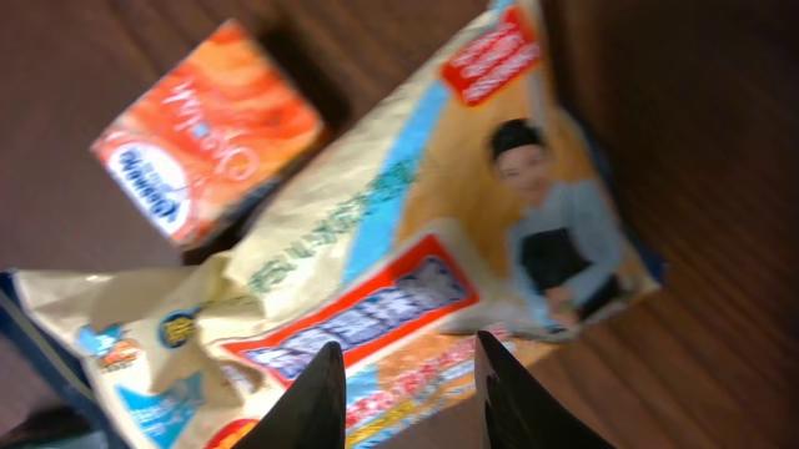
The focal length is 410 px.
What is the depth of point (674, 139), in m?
0.163
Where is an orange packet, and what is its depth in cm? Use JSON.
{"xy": [195, 150], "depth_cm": 14.1}
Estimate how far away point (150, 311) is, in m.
0.123
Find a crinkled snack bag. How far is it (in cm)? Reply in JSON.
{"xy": [440, 235], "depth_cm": 11.9}
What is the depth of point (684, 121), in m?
0.163
